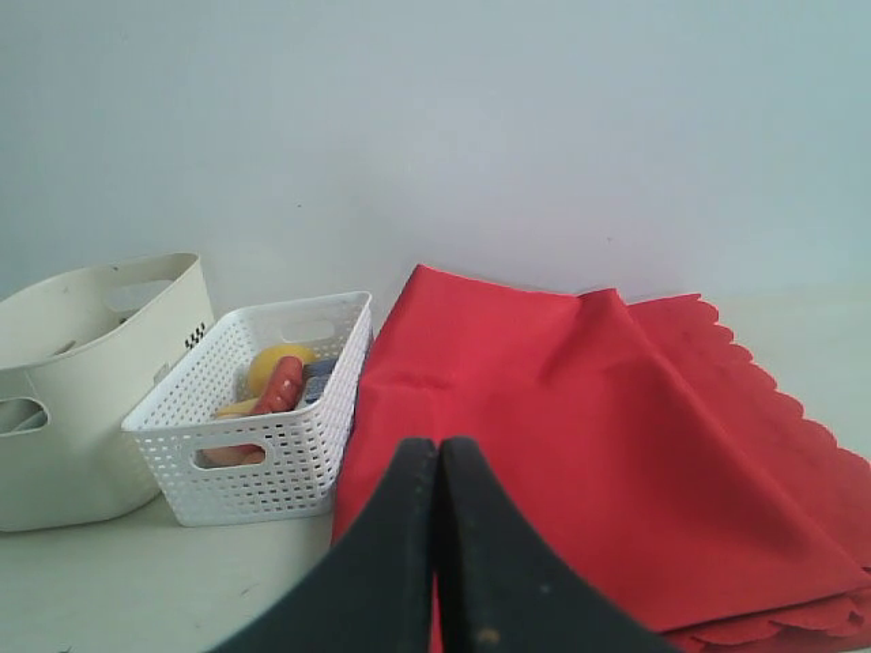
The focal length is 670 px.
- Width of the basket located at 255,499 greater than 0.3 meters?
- no
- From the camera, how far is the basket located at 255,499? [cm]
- 47 centimeters
